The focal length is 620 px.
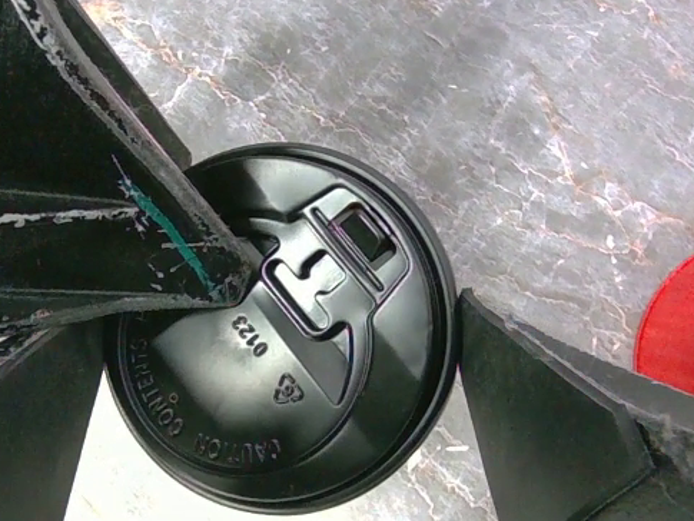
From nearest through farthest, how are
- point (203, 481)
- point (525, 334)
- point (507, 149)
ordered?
point (525, 334), point (203, 481), point (507, 149)

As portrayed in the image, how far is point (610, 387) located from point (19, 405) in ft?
0.30

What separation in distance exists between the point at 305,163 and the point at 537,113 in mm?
148

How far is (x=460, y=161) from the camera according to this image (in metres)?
0.26

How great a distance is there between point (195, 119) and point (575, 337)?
18.2 centimetres

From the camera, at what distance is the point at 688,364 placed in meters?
0.20

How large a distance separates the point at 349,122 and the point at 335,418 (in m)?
0.16

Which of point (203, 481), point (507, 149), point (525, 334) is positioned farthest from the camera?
point (507, 149)

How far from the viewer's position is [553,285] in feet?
0.82

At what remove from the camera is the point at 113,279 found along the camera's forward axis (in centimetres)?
11.4

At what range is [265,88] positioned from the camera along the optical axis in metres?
0.27

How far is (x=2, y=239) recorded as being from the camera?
0.10 m

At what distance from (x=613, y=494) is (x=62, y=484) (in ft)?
0.32

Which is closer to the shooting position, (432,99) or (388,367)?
(388,367)

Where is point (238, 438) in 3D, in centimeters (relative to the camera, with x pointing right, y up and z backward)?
(-2.5, -4.0, -14.0)

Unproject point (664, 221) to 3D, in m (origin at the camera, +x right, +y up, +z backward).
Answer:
(0.120, 0.015, -0.246)

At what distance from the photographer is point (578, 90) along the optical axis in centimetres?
25.3

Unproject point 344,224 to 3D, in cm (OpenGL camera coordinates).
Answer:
(-0.1, 0.8, -13.7)

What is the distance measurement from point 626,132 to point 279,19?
0.15 meters

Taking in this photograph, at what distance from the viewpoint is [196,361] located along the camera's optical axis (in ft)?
0.46

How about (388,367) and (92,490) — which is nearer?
(388,367)

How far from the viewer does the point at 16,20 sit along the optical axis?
0.274 ft

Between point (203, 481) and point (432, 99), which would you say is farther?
point (432, 99)
